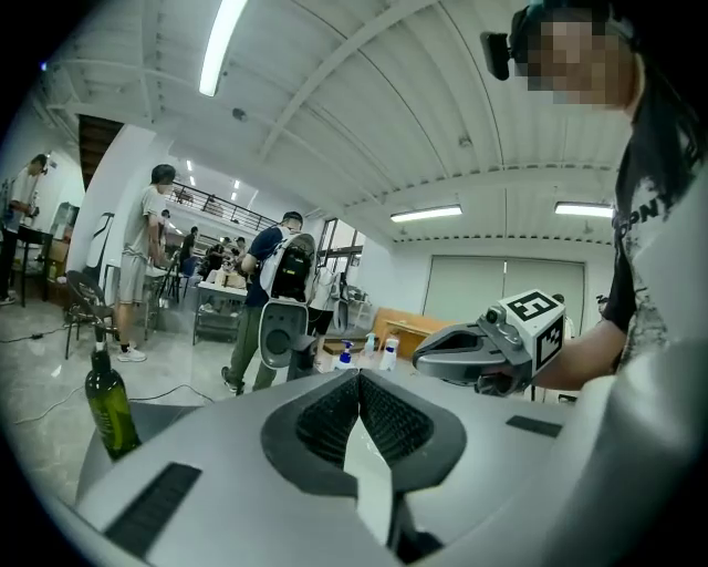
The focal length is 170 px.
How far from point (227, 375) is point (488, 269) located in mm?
4579

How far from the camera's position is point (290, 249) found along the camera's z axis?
1013 millimetres

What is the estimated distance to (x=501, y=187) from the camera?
1.49m

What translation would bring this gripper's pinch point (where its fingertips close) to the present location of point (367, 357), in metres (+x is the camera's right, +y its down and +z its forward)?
(0.024, 0.162, 0.376)

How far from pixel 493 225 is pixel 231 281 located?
4610mm

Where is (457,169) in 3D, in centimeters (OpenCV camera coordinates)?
(126.7, -147.2, 168.3)

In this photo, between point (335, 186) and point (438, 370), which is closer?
point (438, 370)

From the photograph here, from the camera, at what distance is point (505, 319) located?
0.17m

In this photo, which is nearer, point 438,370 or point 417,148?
point 438,370

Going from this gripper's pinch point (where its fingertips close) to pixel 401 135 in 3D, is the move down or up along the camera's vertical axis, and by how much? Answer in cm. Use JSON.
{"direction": "up", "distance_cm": 172.2}

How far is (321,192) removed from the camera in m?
2.91

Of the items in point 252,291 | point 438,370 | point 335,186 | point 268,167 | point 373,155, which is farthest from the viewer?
point 335,186

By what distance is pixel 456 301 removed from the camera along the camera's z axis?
3484mm

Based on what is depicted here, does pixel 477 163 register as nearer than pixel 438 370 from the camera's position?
No

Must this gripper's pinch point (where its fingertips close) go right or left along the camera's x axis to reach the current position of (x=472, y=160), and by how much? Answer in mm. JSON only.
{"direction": "right", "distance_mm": 1337}

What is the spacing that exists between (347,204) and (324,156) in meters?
1.43

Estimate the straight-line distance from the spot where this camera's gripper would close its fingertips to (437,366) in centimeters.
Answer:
9.5

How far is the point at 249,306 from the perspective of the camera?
3.459 feet

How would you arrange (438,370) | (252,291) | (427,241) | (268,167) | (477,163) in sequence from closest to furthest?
(438,370), (252,291), (477,163), (268,167), (427,241)

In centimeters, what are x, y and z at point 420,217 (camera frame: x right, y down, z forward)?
(100.8, -108.7, 245.1)

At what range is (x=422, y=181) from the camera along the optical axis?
2104 millimetres

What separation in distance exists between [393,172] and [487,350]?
8.501 feet

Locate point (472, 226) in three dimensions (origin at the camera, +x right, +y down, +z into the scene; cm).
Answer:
(225.5, -116.6, 279.0)

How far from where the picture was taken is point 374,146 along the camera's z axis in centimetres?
170.7

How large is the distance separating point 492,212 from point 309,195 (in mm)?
3199

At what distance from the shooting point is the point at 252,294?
40.76 inches

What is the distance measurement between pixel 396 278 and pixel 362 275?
123.8 cm
